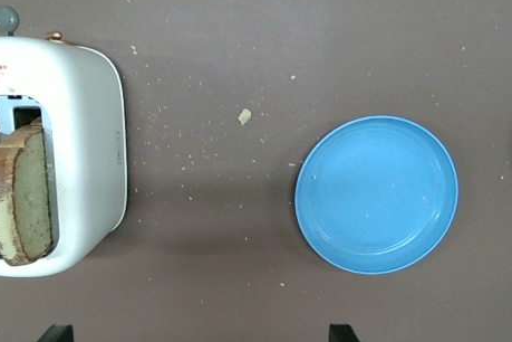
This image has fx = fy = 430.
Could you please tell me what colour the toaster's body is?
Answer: The toaster's body is white.
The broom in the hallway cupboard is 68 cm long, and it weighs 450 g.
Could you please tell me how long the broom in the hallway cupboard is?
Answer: The broom in the hallway cupboard is 68 cm long.
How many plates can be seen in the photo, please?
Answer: One plate
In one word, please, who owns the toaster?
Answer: Unknown
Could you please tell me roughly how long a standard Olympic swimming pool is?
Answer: A standard Olympic swimming pool is 50 metres long.
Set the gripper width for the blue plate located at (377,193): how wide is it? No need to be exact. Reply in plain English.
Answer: To fit around the blue plate located at (377,193), the fingers should spread 197 mm.
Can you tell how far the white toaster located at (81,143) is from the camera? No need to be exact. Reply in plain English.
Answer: The camera is separated from the white toaster located at (81,143) by 394 mm.
